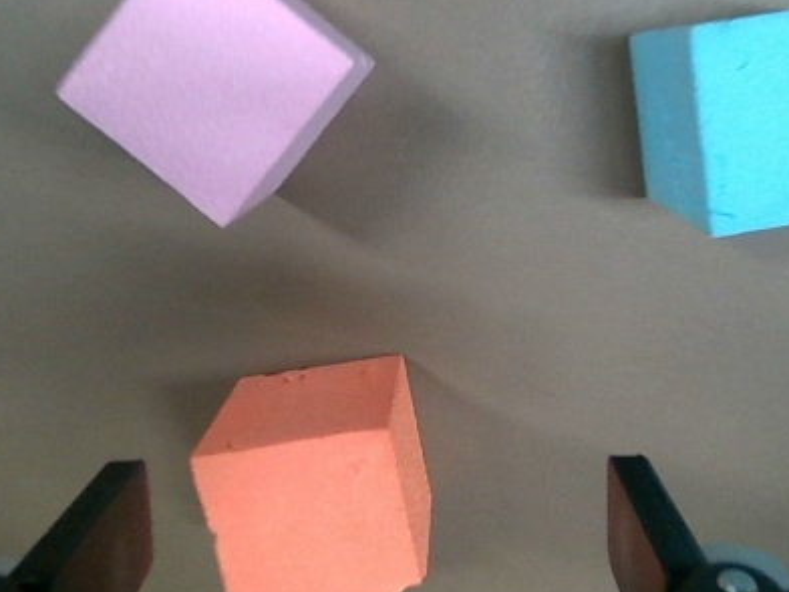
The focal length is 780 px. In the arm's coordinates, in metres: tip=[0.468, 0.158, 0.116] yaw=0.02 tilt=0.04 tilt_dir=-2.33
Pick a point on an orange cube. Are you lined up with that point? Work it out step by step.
Orange cube: at (310, 492)
Spot straight below the gripper: (408, 302)
Gap right in the image: about -0.027 m
Gap up in the image: about -0.039 m
Image right, in the arm's axes = (cos(yaw), sin(yaw)) = (cos(0.02), sin(0.02)) = (1.000, 0.020)
Image up, in the arm's axes = (-sin(yaw), cos(yaw)) = (-0.020, 1.000)
Move = gap right * image right + gap up * image up = -0.027 * (1.000, 0.020) + (-0.039) * (-0.020, 1.000) = (-0.026, -0.040) m
New position = tip + move = (0.468, 0.158) + (-0.026, -0.040) = (0.442, 0.118) m
Length of the move = sqrt((-0.026)^2 + (-0.040)^2) = 0.048 m
Lined up (within 0.02 m)? 0.048 >= 0.02, so no
